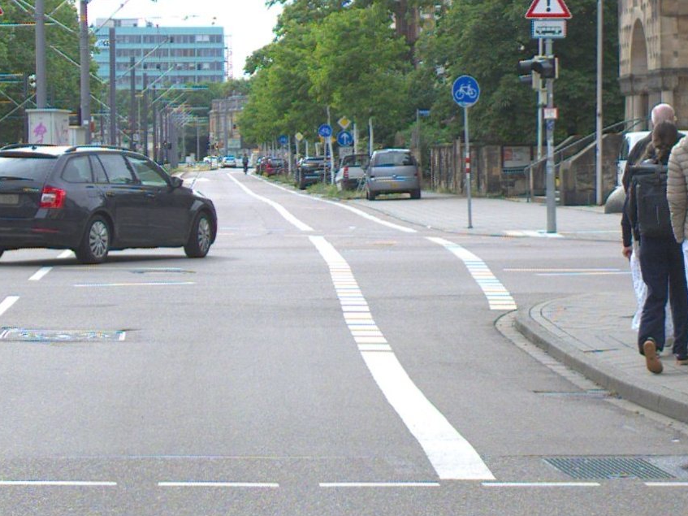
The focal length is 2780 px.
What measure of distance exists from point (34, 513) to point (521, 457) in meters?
3.11

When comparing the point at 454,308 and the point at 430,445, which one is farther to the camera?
the point at 454,308

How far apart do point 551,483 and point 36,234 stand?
70.4ft

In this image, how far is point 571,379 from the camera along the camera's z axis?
63.9 feet

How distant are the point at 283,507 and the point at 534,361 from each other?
9497 millimetres

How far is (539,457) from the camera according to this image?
13.6 meters

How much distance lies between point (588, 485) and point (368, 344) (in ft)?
31.6

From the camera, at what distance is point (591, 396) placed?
18.3 m

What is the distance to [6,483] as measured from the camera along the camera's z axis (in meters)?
12.3

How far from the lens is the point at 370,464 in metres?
13.3

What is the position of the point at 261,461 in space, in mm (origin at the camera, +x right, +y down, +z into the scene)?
(-399, 966, 13380)

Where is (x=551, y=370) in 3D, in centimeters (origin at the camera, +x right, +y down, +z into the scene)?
(150, 80, 2021)

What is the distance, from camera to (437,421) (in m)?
15.7

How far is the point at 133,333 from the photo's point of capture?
22604 mm

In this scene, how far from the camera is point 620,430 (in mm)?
15283

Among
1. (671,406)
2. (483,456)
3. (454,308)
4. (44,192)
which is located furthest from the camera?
(44,192)

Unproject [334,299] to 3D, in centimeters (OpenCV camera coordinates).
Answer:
(-10, 41, 2766)

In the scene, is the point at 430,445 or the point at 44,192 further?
the point at 44,192

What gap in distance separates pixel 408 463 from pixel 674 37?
200 feet

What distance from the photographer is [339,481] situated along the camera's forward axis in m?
12.5

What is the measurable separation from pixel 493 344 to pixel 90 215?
12.3m

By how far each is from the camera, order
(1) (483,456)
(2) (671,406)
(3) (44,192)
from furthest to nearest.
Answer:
(3) (44,192) → (2) (671,406) → (1) (483,456)
